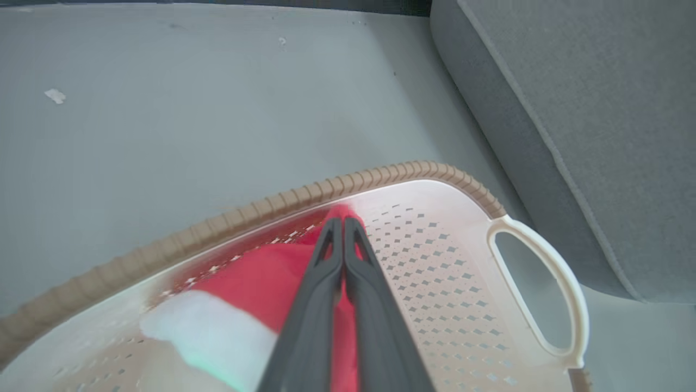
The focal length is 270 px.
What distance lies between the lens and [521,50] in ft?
1.035

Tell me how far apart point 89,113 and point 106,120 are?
1.3 cm

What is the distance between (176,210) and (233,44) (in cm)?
20.1

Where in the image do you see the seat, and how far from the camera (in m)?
[598,109], 0.275 m

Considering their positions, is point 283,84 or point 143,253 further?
point 283,84

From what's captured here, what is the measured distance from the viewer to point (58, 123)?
198 millimetres

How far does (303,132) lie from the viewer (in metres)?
0.303

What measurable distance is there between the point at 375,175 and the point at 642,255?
35.6 centimetres

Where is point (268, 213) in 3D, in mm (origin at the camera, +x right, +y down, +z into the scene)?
(-33, 10, 109)

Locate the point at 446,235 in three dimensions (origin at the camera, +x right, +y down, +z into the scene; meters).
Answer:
(0.076, 0.036, 0.205)

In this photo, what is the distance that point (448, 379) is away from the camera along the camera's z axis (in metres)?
0.224

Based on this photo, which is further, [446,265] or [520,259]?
[520,259]

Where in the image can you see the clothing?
(256, 277)

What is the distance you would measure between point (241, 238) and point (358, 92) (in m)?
0.306

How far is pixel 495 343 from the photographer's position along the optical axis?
0.199m

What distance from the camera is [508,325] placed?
19.1 centimetres

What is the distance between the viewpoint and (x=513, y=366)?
189mm

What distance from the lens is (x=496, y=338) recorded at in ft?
0.651

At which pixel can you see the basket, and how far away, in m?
[272,204], 0.110 m

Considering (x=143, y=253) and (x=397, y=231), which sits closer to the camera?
(x=143, y=253)
